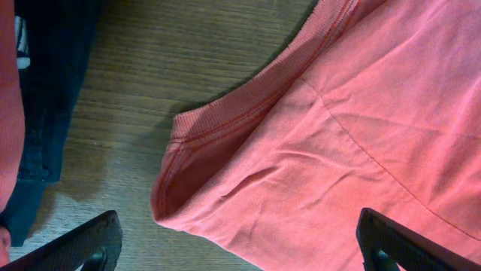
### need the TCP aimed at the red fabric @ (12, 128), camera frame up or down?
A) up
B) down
A

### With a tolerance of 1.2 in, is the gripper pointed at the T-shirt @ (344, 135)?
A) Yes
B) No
B

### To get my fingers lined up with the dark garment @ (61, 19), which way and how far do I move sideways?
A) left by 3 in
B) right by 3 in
A

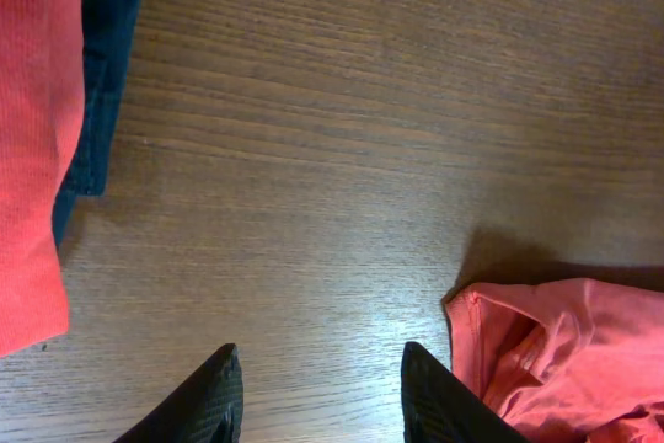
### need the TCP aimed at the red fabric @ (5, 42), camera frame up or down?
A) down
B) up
B

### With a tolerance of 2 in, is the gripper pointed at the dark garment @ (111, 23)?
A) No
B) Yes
A

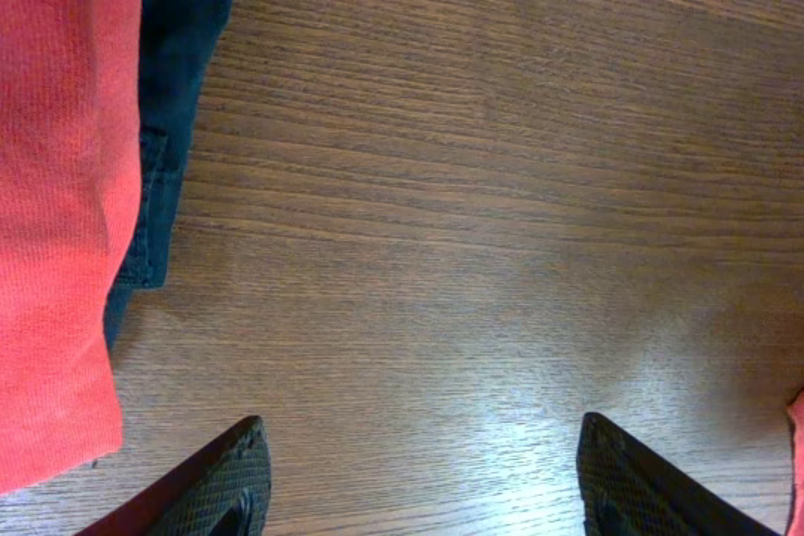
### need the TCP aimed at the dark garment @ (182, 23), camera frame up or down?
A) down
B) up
B

